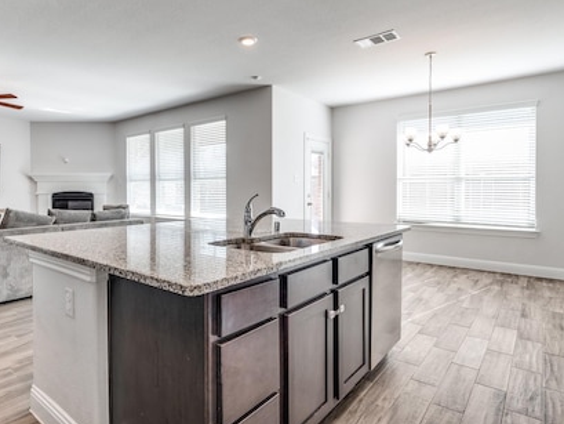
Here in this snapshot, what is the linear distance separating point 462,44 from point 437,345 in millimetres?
2927

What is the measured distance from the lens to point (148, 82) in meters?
4.82

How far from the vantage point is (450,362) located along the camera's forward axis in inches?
113

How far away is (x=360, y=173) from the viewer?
6760mm

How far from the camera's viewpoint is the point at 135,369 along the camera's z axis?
56.4 inches

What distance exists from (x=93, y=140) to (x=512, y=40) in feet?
24.8

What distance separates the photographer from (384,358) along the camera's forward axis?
2865 millimetres

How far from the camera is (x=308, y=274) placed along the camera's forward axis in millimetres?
1712

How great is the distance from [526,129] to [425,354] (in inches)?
158

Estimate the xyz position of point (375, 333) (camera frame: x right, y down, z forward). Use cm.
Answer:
(56, 76, 251)

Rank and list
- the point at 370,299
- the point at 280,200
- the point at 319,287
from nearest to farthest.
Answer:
the point at 319,287, the point at 370,299, the point at 280,200

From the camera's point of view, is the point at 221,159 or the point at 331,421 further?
the point at 221,159

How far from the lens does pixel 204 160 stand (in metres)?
6.23

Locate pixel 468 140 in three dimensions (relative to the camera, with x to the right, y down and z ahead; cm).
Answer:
(265, -107, 588)

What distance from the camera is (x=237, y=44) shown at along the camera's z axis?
12.1ft

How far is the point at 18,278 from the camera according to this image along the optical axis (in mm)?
3570

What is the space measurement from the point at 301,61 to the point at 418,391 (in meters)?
3.42

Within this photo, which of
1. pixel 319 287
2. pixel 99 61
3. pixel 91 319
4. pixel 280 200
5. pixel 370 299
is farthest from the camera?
pixel 280 200

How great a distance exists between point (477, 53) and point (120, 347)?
4.54 metres

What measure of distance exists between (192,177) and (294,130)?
201 centimetres

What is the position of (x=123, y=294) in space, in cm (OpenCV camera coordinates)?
(-66, 34, 145)

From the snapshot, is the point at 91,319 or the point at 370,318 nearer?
the point at 91,319

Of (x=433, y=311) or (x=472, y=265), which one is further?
(x=472, y=265)
